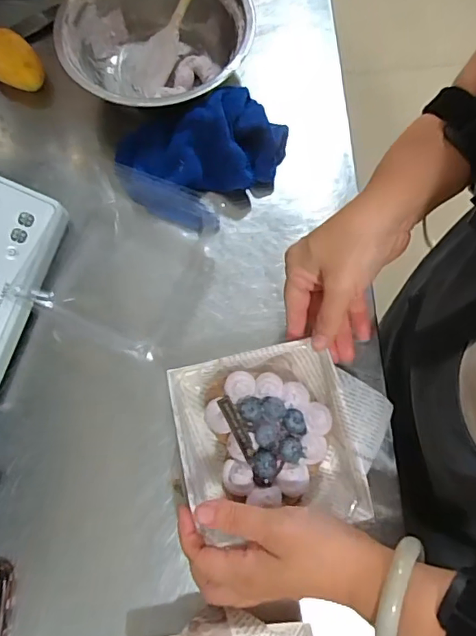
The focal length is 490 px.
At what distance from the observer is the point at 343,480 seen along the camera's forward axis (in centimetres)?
39.1

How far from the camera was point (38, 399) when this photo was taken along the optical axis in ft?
1.405

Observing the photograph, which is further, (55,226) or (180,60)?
(180,60)

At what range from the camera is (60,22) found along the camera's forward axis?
1.502ft

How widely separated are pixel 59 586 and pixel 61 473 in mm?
82

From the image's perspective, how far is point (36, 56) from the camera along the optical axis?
50.5cm

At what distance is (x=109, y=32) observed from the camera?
0.514 meters

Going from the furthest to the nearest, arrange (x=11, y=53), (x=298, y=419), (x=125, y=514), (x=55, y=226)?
(x=11, y=53), (x=55, y=226), (x=125, y=514), (x=298, y=419)

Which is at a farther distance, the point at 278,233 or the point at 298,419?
the point at 278,233

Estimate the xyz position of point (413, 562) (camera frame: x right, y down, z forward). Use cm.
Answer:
(10.4, 14.5, 29.8)

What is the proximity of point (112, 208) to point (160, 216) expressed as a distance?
0.047m

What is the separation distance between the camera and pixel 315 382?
40.7 cm

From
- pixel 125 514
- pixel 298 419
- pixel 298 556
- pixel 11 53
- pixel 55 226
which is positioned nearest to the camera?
pixel 298 556

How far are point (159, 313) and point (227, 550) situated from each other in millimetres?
196

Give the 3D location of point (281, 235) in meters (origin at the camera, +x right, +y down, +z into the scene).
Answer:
(0.040, -0.076, 0.454)

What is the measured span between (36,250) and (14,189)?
0.058 m

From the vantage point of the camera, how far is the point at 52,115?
0.509m

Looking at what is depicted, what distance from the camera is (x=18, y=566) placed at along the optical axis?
0.387m

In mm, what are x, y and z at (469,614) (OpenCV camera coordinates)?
(118, 151, 258)

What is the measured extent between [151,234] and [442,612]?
35.6 cm

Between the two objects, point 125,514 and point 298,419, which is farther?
point 125,514

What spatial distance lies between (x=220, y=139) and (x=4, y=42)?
25.6cm

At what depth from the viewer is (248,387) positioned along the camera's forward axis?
0.374 metres
